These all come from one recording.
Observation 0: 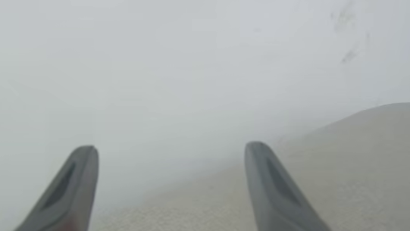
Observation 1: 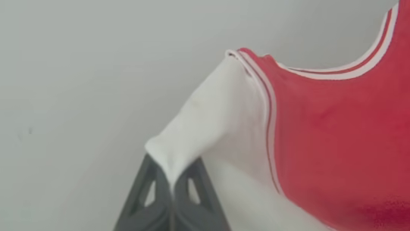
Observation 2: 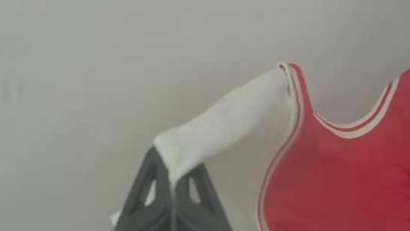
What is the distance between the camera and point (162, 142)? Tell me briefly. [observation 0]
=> It's roughly 60.7 cm from the lens.
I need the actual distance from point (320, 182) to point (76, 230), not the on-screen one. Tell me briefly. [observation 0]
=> ~38.9 cm
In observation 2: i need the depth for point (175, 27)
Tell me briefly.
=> About 29.5 cm.
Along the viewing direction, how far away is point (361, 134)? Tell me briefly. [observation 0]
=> Somewhere near 54.3 cm.
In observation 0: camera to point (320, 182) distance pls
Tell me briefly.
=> 43.2 cm.
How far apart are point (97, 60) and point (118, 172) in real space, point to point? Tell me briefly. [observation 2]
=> roughly 10.7 cm
